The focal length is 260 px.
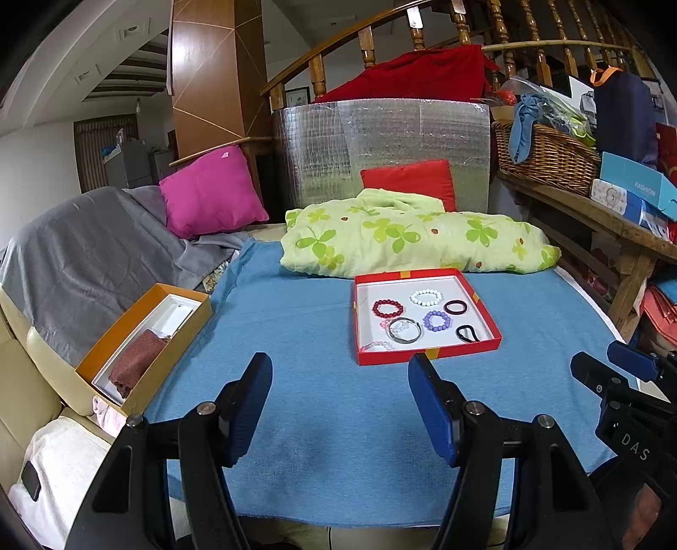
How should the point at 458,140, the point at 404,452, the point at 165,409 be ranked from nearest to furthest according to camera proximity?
the point at 404,452, the point at 165,409, the point at 458,140

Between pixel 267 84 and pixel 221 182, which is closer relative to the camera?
pixel 221 182

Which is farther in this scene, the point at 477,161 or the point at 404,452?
the point at 477,161

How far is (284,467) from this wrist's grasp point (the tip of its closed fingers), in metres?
0.28

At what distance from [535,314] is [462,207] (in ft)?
2.60

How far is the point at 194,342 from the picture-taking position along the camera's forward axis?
525 millimetres

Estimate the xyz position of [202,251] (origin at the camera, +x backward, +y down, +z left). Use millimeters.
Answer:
(-758, -126, 442)

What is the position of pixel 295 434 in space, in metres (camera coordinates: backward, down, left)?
(-0.333, 0.209, 0.062)

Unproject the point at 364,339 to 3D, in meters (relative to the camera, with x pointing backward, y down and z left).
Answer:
(-0.477, 0.092, -0.049)

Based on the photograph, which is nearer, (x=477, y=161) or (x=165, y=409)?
(x=165, y=409)

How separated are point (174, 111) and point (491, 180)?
5.159 feet

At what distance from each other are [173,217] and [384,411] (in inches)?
35.93

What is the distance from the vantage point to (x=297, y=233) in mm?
706

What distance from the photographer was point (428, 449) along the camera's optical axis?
0.29m

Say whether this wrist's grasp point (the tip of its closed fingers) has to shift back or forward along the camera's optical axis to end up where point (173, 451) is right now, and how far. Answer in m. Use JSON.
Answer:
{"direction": "back", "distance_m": 0.071}

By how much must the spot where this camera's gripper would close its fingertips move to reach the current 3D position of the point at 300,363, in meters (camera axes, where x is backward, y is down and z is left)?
(-0.317, 0.095, 0.067)

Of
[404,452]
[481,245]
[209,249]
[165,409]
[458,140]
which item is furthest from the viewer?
[458,140]

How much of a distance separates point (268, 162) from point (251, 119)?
9.74 inches

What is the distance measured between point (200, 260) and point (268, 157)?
26.80 inches

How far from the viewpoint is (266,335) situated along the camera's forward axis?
0.52 meters

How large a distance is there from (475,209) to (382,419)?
112.1cm

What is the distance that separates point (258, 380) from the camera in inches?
3.82

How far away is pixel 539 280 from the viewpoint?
1.877ft

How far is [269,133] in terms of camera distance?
3.530 feet

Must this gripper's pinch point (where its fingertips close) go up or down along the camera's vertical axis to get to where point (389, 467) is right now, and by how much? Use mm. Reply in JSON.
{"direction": "down", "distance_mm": 198}

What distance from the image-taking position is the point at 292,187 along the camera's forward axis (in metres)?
1.19

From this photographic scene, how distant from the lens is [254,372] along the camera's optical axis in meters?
0.10
